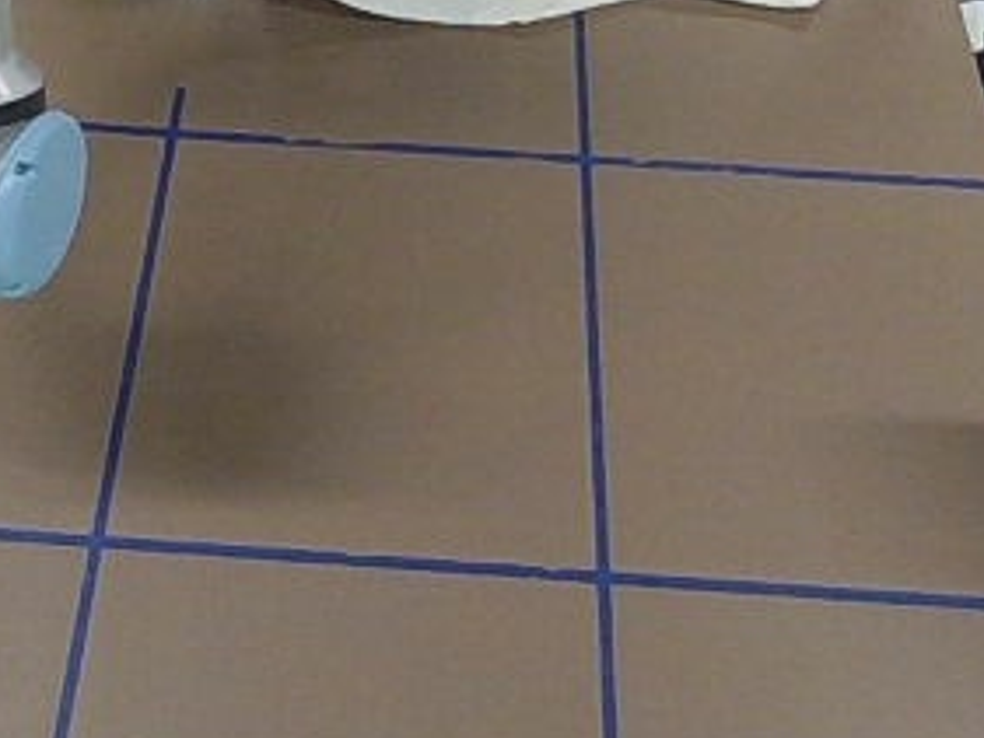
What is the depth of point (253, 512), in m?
1.04
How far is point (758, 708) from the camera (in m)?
0.95
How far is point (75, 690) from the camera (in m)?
0.96
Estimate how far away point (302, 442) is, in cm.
106.6
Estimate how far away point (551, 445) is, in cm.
107.1
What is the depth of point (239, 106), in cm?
127.3
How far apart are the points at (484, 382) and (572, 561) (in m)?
0.17
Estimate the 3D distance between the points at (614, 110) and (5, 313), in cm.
60.9
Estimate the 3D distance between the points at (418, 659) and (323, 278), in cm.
33.8
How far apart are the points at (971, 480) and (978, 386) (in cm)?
8.8
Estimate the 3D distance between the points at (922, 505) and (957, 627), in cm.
9.8
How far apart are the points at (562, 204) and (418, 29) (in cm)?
25.0
